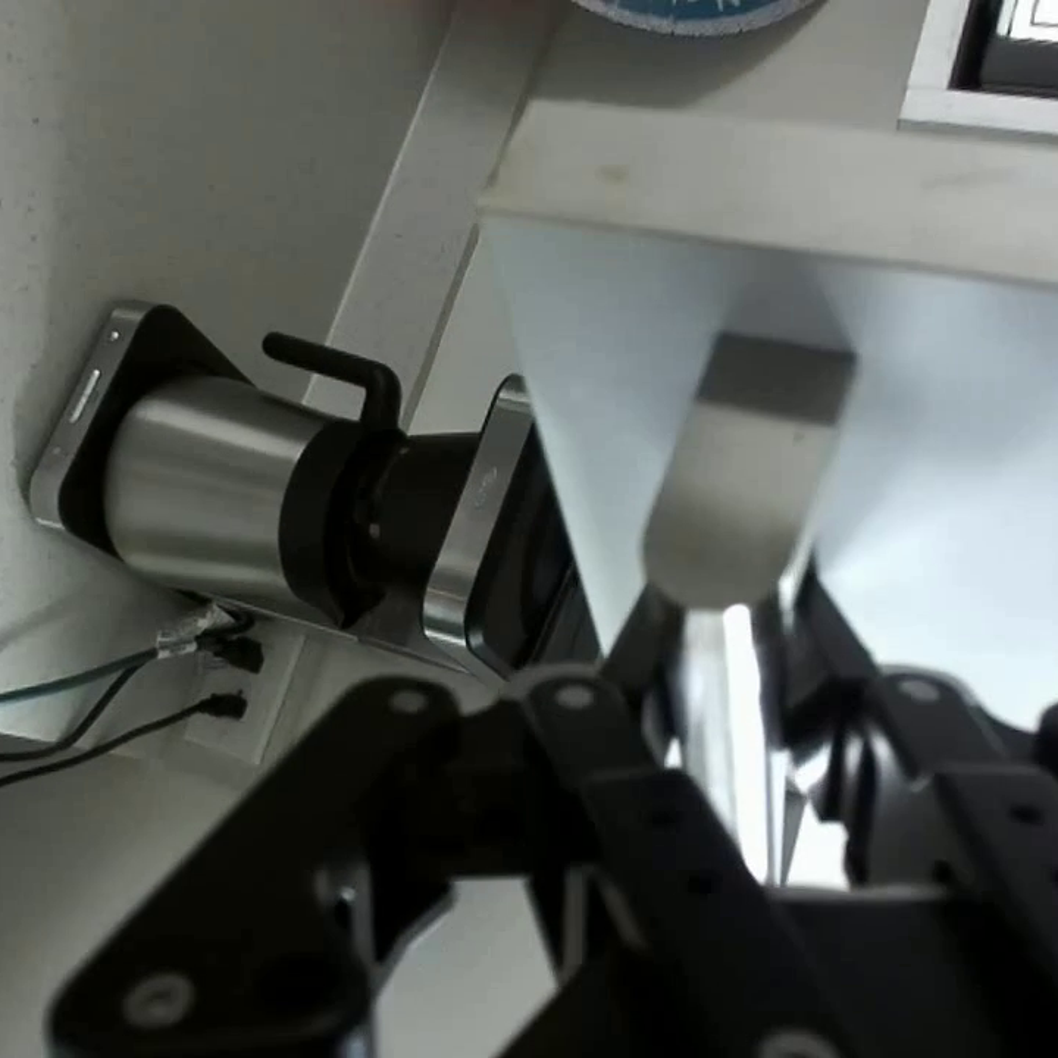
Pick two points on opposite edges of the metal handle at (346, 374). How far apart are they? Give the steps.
Real span ≈ 9.4 cm
Opposite edges: (294, 337), (400, 413)
Span in the image = √((400 - 294)² + (413 - 337)²) = 130 px
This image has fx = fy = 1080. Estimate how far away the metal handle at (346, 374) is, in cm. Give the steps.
Depth = focal length × real span / span in the image = 1080 × 9.4 / 130 = 78.1 cm
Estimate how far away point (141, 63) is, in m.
0.742
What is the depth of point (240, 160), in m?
0.865
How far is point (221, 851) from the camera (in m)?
0.099
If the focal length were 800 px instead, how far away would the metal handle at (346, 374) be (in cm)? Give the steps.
Depth = focal length × real span / span in the image = 800 × 9.4 / 130 = 57.8 cm
